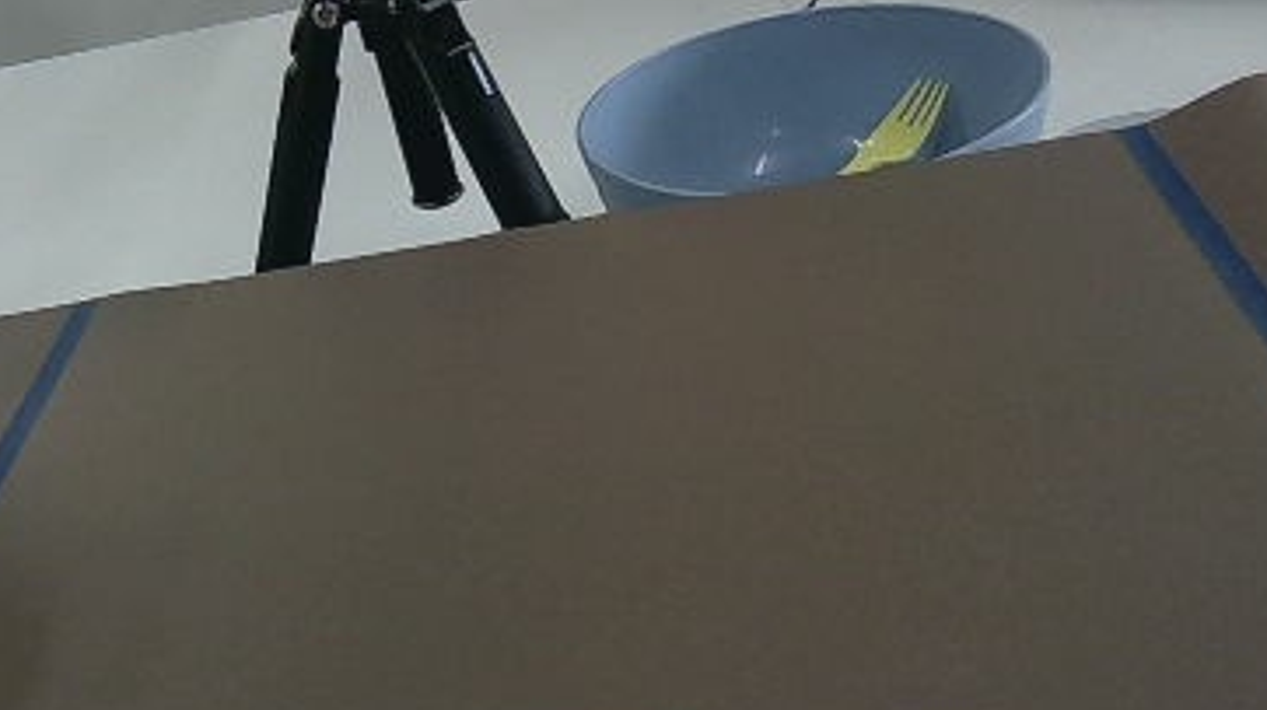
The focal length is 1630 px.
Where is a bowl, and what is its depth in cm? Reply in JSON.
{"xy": [764, 103], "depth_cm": 76.2}
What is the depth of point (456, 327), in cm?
56.5
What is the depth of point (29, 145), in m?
1.138
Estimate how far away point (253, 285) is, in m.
0.626
